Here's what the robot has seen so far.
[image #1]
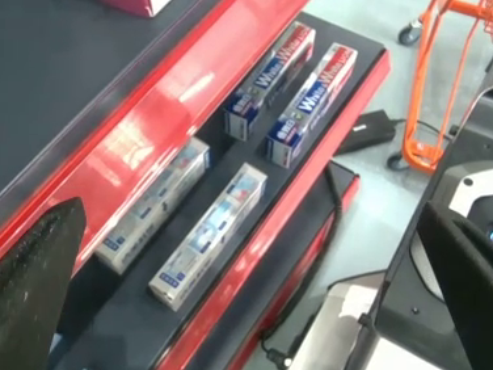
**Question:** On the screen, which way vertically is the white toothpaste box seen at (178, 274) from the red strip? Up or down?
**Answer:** Up.

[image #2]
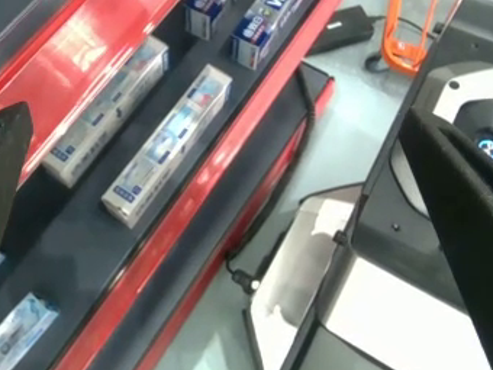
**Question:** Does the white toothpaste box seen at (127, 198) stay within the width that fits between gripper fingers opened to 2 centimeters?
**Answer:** No.

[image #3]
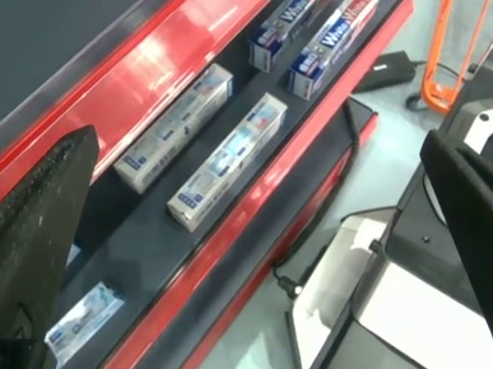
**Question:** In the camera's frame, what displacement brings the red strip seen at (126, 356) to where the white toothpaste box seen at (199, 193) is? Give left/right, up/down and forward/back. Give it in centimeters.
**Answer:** Right: 9.7 centimeters; up: 21.8 centimeters; forward: 2.0 centimeters.

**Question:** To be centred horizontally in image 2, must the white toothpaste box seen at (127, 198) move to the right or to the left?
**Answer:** Right.

